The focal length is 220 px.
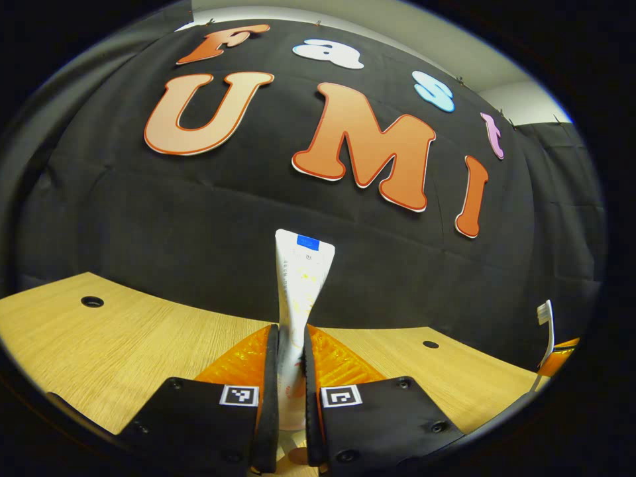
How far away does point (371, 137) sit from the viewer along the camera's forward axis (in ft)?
1.624

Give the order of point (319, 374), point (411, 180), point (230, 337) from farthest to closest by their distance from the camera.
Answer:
point (411, 180) > point (230, 337) > point (319, 374)

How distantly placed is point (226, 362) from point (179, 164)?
493mm

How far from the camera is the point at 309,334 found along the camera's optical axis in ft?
0.389

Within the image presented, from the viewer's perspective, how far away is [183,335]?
0.308m

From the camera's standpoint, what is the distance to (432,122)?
0.547 meters

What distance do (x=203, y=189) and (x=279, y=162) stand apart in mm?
185

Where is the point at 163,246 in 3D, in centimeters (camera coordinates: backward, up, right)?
(-40.1, -2.0, -35.9)

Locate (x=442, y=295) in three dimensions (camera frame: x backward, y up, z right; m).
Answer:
(-0.634, -0.222, 0.451)

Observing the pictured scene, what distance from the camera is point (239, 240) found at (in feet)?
1.469

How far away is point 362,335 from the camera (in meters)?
0.527

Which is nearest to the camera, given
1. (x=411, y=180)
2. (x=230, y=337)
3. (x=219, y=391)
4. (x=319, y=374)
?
(x=219, y=391)

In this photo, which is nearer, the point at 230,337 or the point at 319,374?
the point at 319,374

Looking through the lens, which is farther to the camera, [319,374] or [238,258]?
[238,258]

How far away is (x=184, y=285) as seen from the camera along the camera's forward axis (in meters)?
0.425

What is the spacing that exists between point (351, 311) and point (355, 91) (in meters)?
0.716

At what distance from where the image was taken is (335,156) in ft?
1.562

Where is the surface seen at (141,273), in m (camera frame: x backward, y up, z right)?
(-0.389, -0.098, -0.439)

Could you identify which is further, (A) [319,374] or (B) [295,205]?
(B) [295,205]

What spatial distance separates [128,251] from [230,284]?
294 mm

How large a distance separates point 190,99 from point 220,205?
36.3 centimetres

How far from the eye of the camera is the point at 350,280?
20.96 inches

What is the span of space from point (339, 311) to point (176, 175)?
56.7 centimetres
